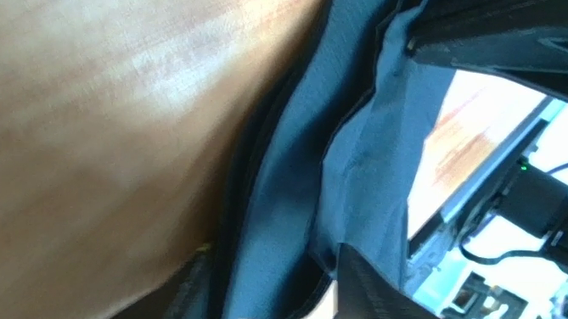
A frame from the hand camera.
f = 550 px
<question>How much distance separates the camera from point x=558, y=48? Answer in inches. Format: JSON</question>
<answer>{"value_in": 5.9}</answer>
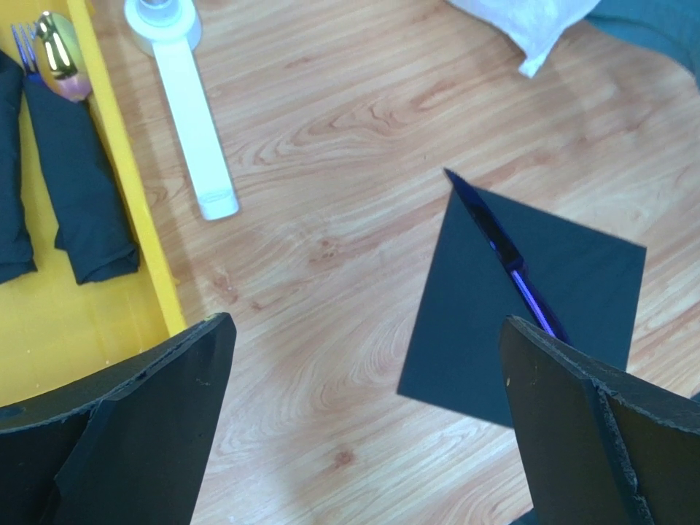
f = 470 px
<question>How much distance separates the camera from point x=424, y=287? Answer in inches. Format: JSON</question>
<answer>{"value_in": 16.2}</answer>
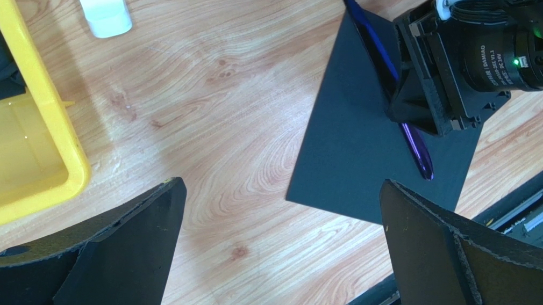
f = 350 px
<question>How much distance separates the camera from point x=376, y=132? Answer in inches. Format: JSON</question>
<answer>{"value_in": 13.9}</answer>
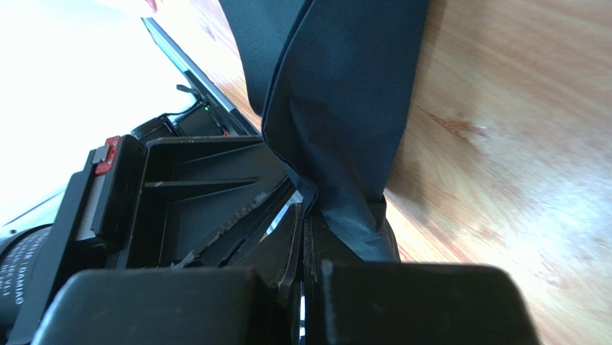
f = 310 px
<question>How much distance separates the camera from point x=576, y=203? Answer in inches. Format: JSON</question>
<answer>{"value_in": 3.6}</answer>
